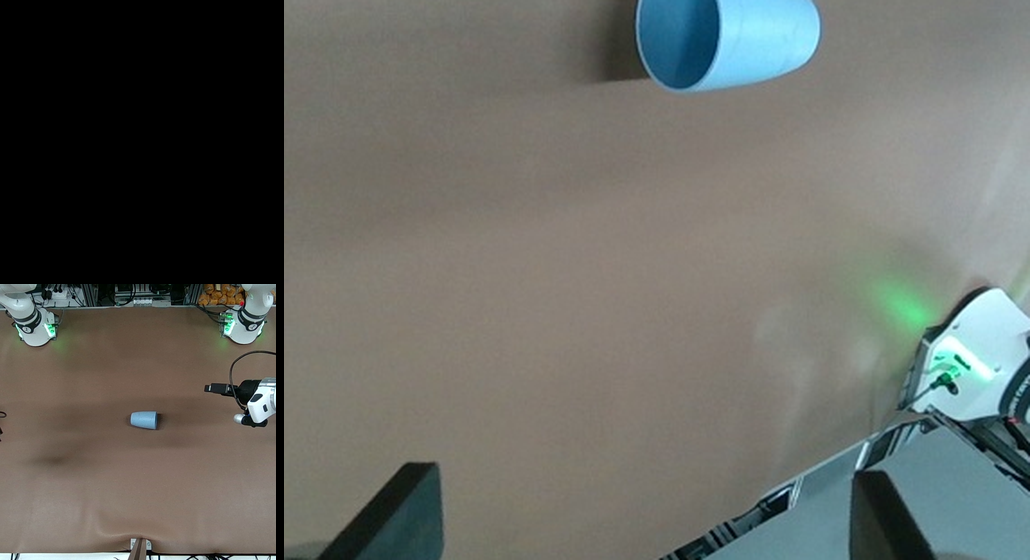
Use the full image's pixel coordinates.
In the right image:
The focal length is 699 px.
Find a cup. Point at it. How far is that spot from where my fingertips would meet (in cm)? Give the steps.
Where the fingertips would meet: at (646, 507), depth ~ 16.4 cm
Cup: at (726, 24), depth ~ 38.8 cm
Forward = object depth - fingertip depth = 38.8 - 16.4 = 22.4 cm
Right of the fingertips ~ 3.1 cm
Down from the fingertips ~ -18.4 cm
Total distance = sqrt(forward**2 + right**2 + down**2) = sqrt(22.4**2 + 3.1**2 + (-18.4)**2) = 29.2 cm
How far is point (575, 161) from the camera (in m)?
0.472
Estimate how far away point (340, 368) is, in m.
0.448
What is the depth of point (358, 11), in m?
0.347
